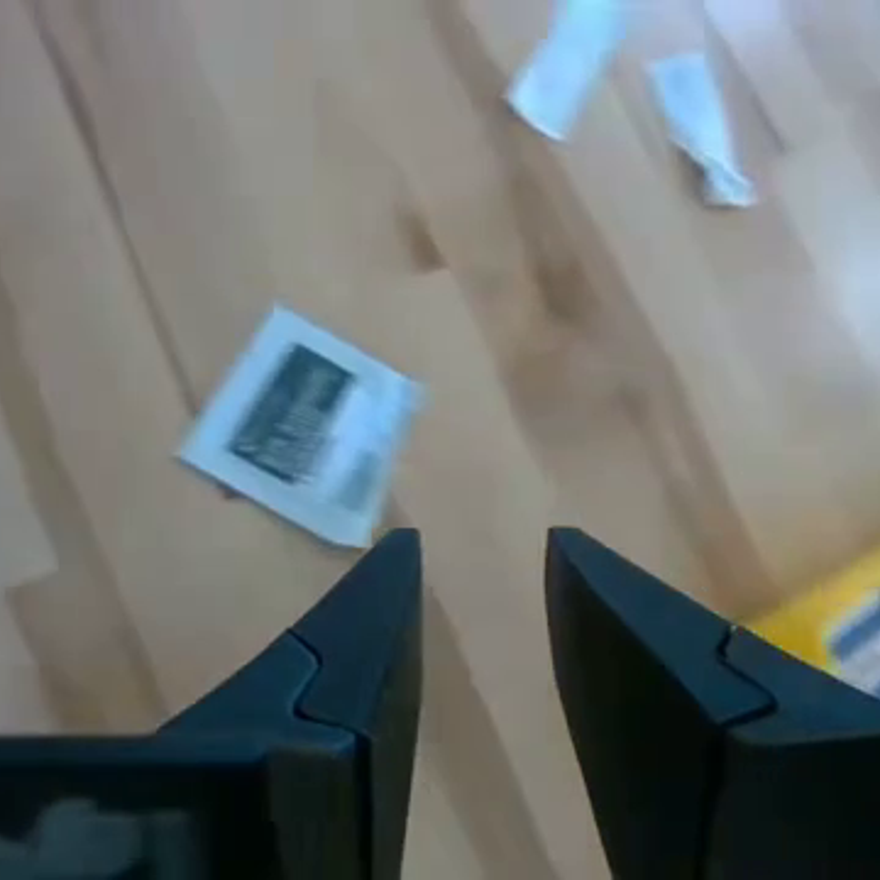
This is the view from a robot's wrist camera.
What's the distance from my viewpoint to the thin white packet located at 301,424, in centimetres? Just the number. 22.1
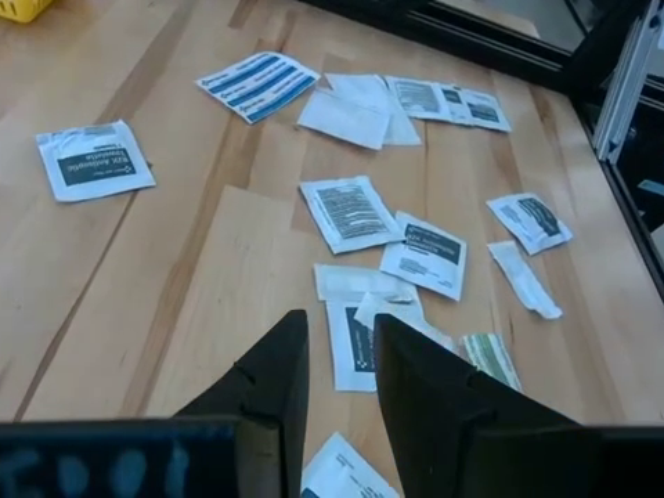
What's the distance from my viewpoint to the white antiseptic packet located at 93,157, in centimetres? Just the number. 25.0
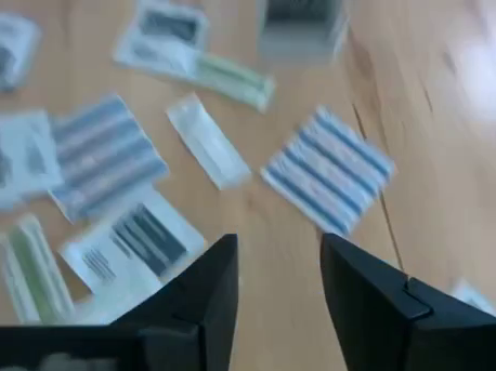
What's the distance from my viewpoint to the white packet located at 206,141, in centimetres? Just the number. 20.8
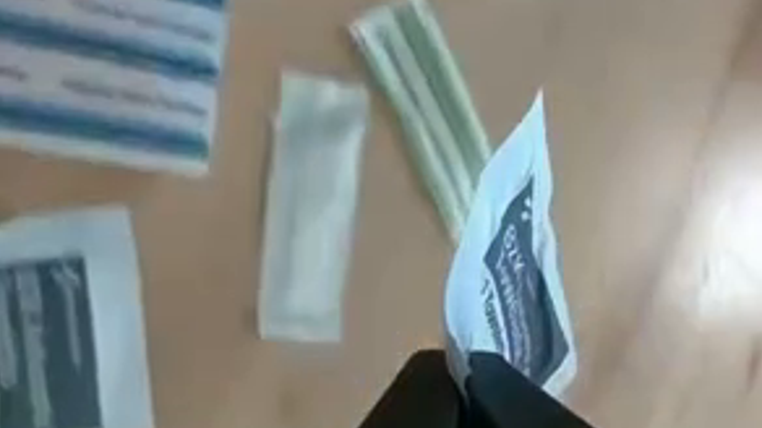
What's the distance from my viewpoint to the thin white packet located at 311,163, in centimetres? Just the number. 19.5
